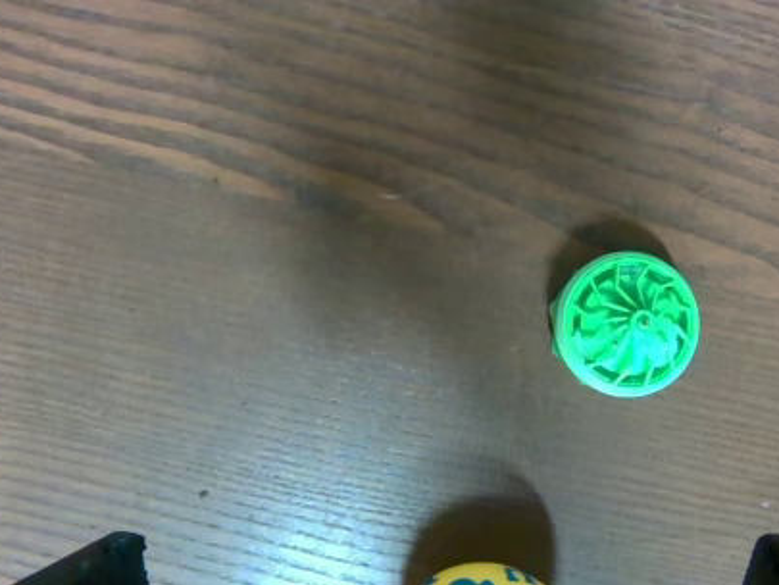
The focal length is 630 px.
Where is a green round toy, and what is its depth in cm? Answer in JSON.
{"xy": [628, 324], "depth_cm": 22.1}
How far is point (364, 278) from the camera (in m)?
0.242
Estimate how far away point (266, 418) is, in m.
0.240
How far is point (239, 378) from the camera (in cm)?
24.0
